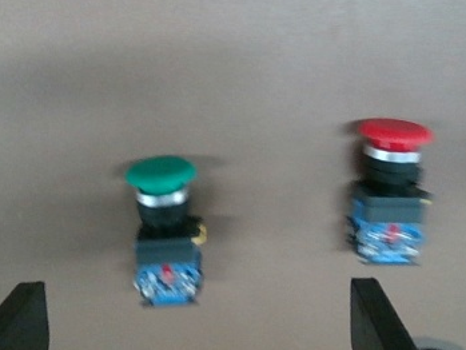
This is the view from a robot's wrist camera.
- Using the wrist camera's axes, express the position of the red-capped button at pixel 394,135 relative to the green-capped button at pixel 159,175 as left/right, up/down and forward/back distances.
- right: 0.125 m, up: 0.022 m, back: 0.002 m
- is the green-capped button at pixel 159,175 more than 0.07 m across
(yes/no)
- no
